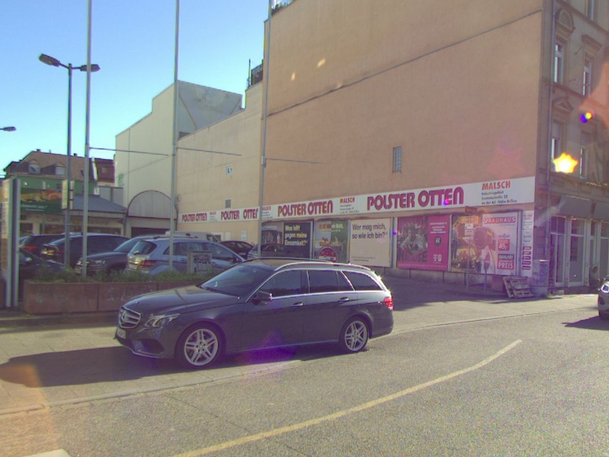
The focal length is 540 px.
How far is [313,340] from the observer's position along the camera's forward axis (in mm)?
8672

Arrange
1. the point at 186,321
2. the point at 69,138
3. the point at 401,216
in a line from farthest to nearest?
the point at 401,216 > the point at 69,138 > the point at 186,321

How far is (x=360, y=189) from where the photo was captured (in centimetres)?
3076

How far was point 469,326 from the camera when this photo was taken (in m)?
12.1

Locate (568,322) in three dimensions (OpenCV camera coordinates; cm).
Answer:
(655, 224, 1282)

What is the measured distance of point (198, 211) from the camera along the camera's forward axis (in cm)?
5366

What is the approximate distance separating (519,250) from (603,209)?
6.29 metres

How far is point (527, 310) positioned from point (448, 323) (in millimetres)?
4195

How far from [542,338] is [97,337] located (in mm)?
8133

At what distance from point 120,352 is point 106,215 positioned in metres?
50.1

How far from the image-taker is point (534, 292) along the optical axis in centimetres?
1992

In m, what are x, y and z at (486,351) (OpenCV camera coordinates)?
(3.10, 2.00, 8.84)

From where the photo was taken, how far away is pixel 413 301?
16091 mm

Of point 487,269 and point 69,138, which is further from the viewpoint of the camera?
point 487,269

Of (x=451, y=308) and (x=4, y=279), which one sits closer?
(x=4, y=279)

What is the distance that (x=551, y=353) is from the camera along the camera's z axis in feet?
28.1

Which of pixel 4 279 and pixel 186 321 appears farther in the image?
pixel 4 279

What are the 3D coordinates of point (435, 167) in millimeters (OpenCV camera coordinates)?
(6379, -2818, 25706)

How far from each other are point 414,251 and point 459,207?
3374 mm

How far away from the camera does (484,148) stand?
2324 centimetres

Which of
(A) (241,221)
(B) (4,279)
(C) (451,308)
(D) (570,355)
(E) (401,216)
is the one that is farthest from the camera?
(A) (241,221)

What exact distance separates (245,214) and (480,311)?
31458 mm

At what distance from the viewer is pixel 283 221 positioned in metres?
38.0
